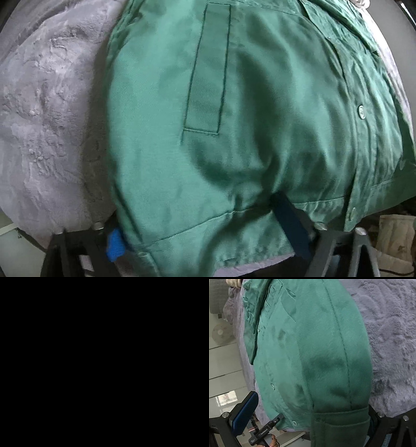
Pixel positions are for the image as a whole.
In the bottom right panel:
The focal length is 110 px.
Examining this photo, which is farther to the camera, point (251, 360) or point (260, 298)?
point (251, 360)

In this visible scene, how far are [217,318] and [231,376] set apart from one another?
1345mm

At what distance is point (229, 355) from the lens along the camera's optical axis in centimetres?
179.1

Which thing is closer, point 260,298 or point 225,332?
point 260,298

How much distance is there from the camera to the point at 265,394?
375 millimetres

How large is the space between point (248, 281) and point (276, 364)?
422mm

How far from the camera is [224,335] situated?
5.483 ft

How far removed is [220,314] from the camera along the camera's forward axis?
4.573 ft

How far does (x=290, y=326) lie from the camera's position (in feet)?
0.438

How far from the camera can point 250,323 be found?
0.367 m

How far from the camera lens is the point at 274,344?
0.190 metres

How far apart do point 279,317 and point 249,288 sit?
14.93 inches

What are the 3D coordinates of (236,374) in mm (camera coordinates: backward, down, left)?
(-1761, 239, 1544)

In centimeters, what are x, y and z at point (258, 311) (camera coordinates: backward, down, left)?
(-27.1, -16.1, 16.8)

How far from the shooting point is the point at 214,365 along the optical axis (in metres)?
1.505

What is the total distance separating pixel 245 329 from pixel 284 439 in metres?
1.843

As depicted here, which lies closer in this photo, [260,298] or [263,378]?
[260,298]
